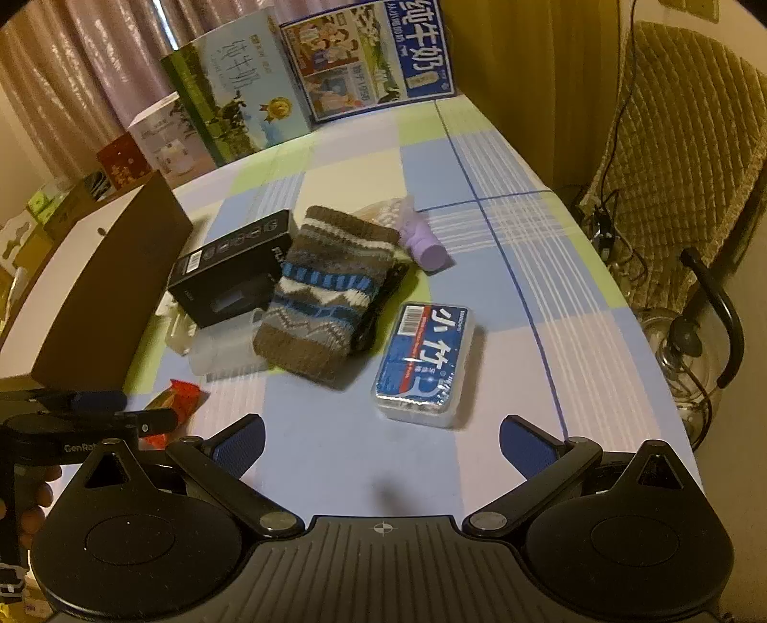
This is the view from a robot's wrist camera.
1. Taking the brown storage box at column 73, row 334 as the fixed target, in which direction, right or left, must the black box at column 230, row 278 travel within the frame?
left
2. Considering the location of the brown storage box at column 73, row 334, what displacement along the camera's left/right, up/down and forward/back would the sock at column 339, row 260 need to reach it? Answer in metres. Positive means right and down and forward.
(-0.28, 0.06, -0.03)
